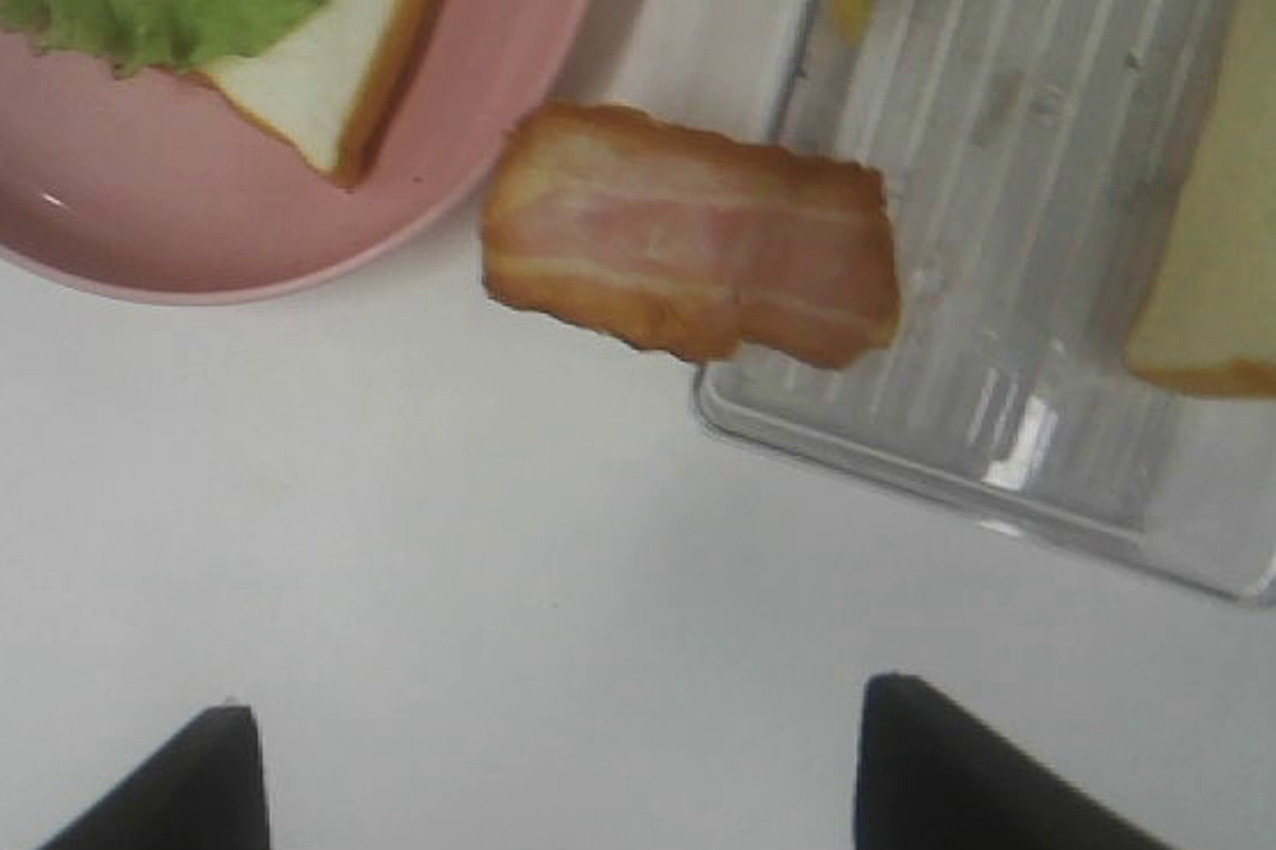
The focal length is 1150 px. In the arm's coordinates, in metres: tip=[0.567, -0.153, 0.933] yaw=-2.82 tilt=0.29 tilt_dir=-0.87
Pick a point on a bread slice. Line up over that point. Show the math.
Bread slice: pixel (1201, 342)
Spot straight below the gripper: (602, 528)
Offset right in the image ≈ 0.131 m
Offset up in the image ≈ 0.049 m
Image right, in the arm's axes = (cos(yaw), sin(yaw)) = (cos(-2.82), sin(-2.82)) = (-0.949, -0.316)
Image up, in the arm's axes = (-sin(yaw), cos(yaw)) = (0.316, -0.949)
Move = offset right * image right + offset up * image up = 0.131 * (-0.949, -0.316) + 0.049 * (0.316, -0.949) = (-0.109, -0.088) m
New position = tip + move = (0.567, -0.153) + (-0.109, -0.088) = (0.458, -0.241) m
Distance to move = sqrt((-0.109)^2 + (-0.088)^2) = 0.140 m
Lined up before the move (within 0.02 m)? 0.140 >= 0.02, so no
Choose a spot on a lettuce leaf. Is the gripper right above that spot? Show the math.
Lettuce leaf: pixel (137, 14)
Spot straight below the gripper: (602, 528)
Offset right in the image ≈ -0.110 m
Offset up in the image ≈ 0.124 m
Image right, in the arm's axes = (cos(yaw), sin(yaw)) = (cos(-2.82), sin(-2.82)) = (-0.949, -0.316)
Image up, in the arm's axes = (-sin(yaw), cos(yaw)) = (0.316, -0.949)
Move = offset right * image right + offset up * image up = -0.110 * (-0.949, -0.316) + 0.124 * (0.316, -0.949) = (0.144, -0.083) m
New position = tip + move = (0.567, -0.153) + (0.144, -0.083) = (0.711, -0.236) m
Distance to move = sqrt(0.144^2 + (-0.083)^2) = 0.166 m
Lined up (within 0.02 m)? 0.166 >= 0.02, so no
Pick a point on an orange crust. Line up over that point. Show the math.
Orange crust: pixel (655, 321)
Spot straight below the gripper: (602, 528)
Offset right in the image ≈ 0.013 m
Offset up in the image ≈ 0.052 m
Image right, in the arm's axes = (cos(yaw), sin(yaw)) = (cos(-2.82), sin(-2.82)) = (-0.949, -0.316)
Image up, in the arm's axes = (-sin(yaw), cos(yaw)) = (0.316, -0.949)
Move = offset right * image right + offset up * image up = 0.013 * (-0.949, -0.316) + 0.052 * (0.316, -0.949) = (0.004, -0.053) m
New position = tip + move = (0.567, -0.153) + (0.004, -0.053) = (0.571, -0.206) m
Distance to move = sqrt(0.004^2 + (-0.053)^2) = 0.053 m
Lined up before the move (within 0.02 m)? 0.053 >= 0.02, so no
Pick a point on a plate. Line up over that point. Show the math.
Plate: pixel (132, 187)
Spot straight below the gripper: (602, 528)
Offset right in the image ≈ -0.121 m
Offset up in the image ≈ 0.087 m
Image right, in the arm's axes = (cos(yaw), sin(yaw)) = (cos(-2.82), sin(-2.82)) = (-0.949, -0.316)
Image up, in the arm's axes = (-sin(yaw), cos(yaw)) = (0.316, -0.949)
Move = offset right * image right + offset up * image up = -0.121 * (-0.949, -0.316) + 0.087 * (0.316, -0.949) = (0.142, -0.044) m
New position = tip + move = (0.567, -0.153) + (0.142, -0.044) = (0.709, -0.197) m
Distance to move = sqrt(0.142^2 + (-0.044)^2) = 0.149 m
Lined up before the move (within 0.02 m)? 0.149 >= 0.02, so no
